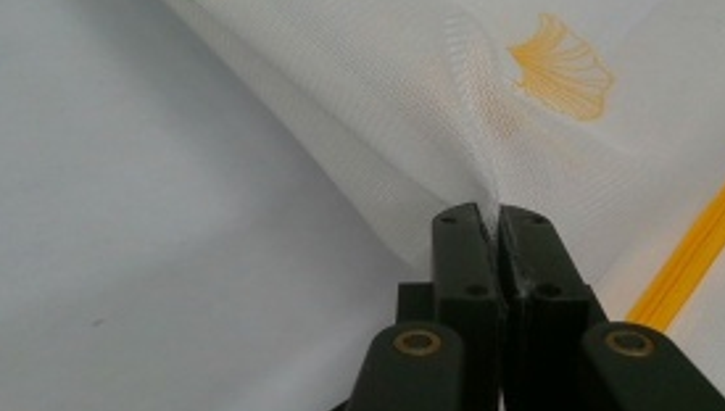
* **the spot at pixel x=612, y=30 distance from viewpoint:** 7.2 inches
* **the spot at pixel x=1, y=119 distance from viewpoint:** 5.0 inches
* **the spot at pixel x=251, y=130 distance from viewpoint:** 5.3 inches
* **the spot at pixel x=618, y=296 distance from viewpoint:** 6.1 inches
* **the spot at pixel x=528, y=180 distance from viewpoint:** 6.1 inches
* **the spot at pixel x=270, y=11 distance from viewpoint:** 4.9 inches
